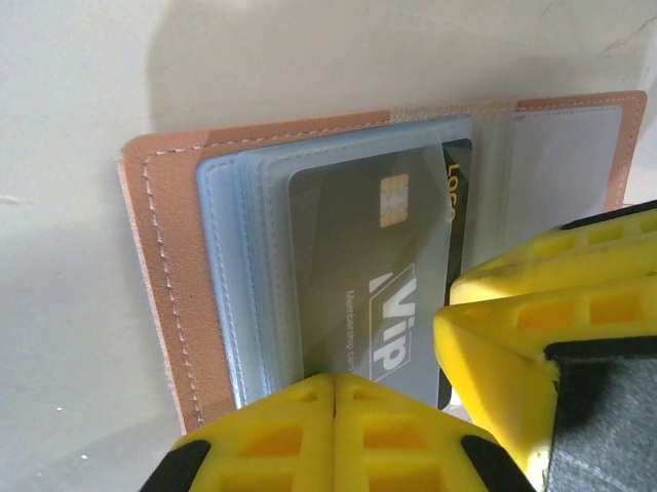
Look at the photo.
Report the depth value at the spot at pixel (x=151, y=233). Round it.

0.07 meters or so.

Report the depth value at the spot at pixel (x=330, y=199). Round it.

0.08 meters or so.

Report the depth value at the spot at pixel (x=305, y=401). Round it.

0.08 meters or so.

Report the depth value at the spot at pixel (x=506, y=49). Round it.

0.11 meters or so.

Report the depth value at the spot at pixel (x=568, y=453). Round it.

0.07 meters or so.

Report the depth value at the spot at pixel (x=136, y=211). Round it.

0.07 meters or so.

